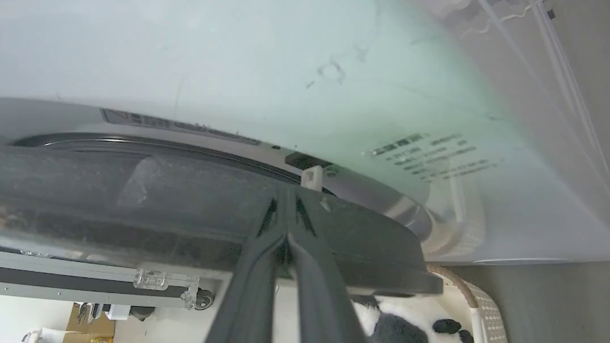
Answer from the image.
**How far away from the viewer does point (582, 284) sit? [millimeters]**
402 mm

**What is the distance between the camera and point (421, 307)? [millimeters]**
452 mm

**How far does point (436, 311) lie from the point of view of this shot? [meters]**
0.444 m

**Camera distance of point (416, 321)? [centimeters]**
44.3 cm

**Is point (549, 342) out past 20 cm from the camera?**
yes

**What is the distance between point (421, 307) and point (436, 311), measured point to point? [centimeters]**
2.1 cm

